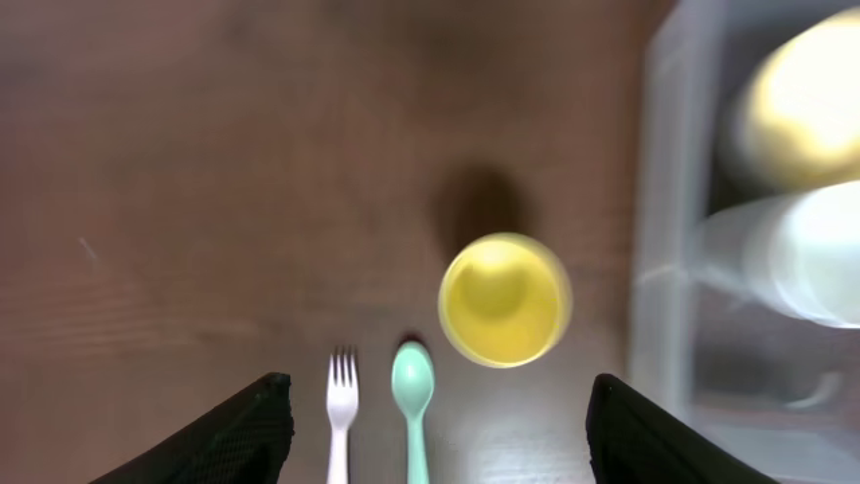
Question: What's the range from the camera to the spoon in centimetres?
Answer: Roughly 34.2 cm

Question: Is the spoon to your left, gripper-wise?
Answer: Yes

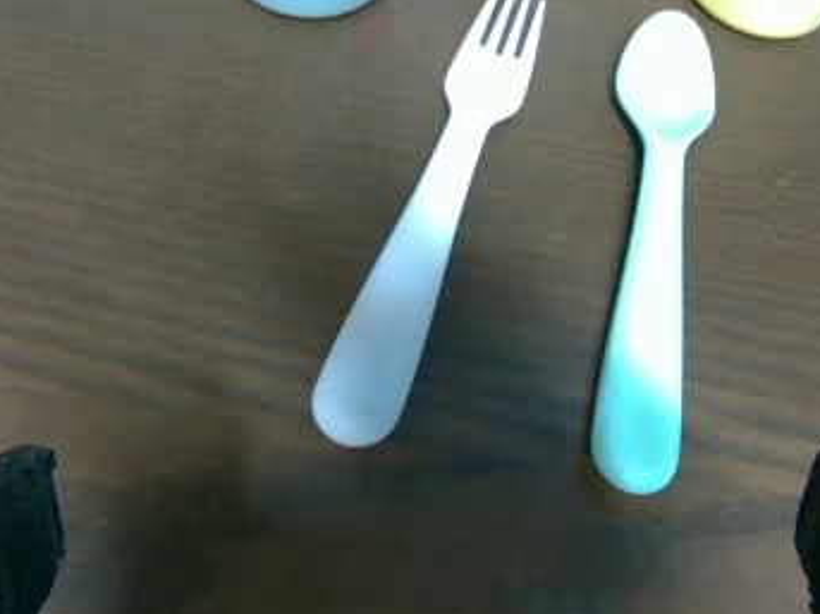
Question: What's the range from the camera to the spoon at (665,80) in centimetres?
Answer: Roughly 25.3 cm

Question: Is the spoon to your left, gripper-wise?
Answer: No

